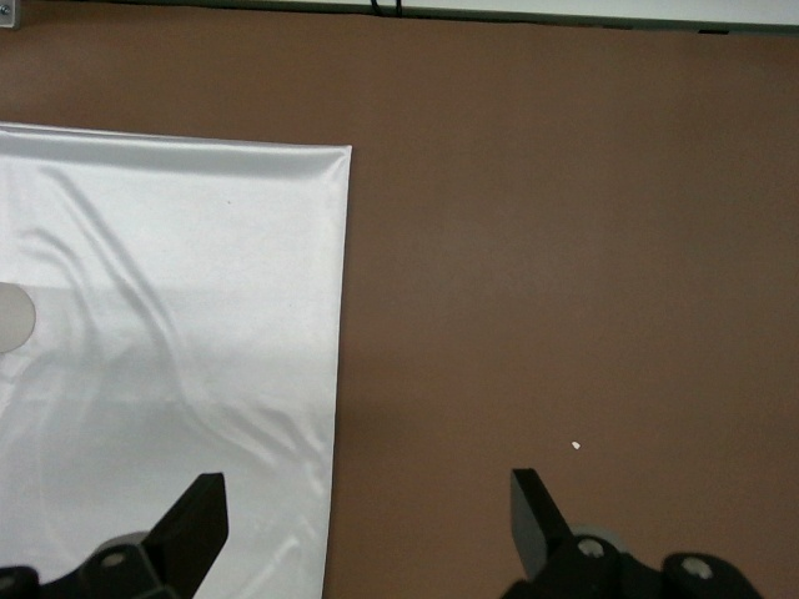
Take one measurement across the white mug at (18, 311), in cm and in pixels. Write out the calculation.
Real size ≈ 7.5 cm
Edges: (18, 286), (18, 347)
Apparent size = 347 - 286 = 61 px
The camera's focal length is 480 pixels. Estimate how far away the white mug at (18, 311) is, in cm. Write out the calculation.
Distance from the camera = focal length * real size / apparent size = 480 * 7.5 / 61 = 59.0 cm
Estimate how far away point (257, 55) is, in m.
0.599
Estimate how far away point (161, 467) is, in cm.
60.1
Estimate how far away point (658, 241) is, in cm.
59.8
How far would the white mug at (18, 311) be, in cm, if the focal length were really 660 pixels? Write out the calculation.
Distance from the camera = focal length * real size / apparent size = 660 * 7.5 / 61 = 81.1 cm
